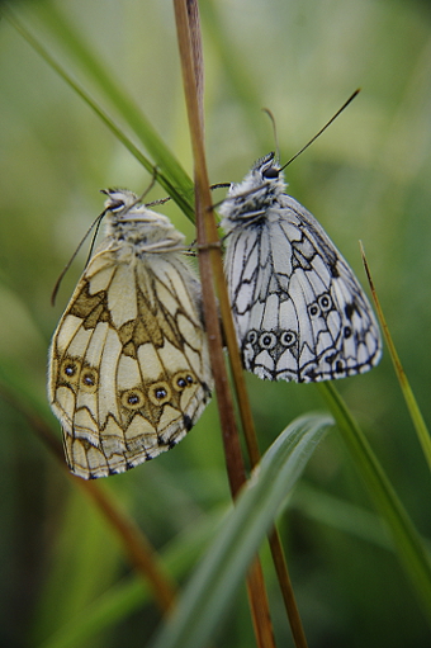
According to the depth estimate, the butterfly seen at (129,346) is 6.4 cm from the camera.
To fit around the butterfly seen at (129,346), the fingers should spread 1.6 cm.
